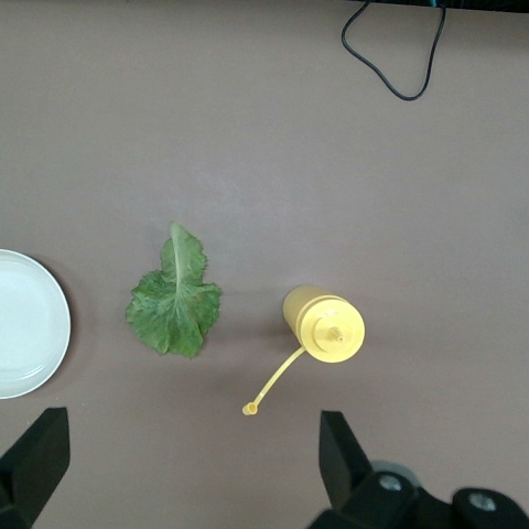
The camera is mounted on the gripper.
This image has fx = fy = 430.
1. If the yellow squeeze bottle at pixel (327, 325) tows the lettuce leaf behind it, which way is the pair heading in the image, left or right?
right
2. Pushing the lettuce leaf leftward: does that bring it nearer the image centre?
no
